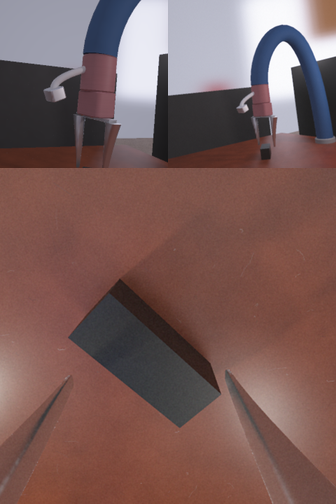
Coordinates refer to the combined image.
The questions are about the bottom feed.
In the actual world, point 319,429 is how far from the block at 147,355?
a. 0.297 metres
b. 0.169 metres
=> b
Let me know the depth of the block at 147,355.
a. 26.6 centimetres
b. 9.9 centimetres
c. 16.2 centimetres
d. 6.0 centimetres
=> c
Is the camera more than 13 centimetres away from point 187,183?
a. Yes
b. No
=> a
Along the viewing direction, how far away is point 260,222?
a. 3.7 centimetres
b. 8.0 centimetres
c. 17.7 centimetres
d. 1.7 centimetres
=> c
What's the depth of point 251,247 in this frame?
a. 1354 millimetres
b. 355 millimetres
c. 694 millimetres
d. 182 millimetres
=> d
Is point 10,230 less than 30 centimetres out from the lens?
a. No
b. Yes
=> b
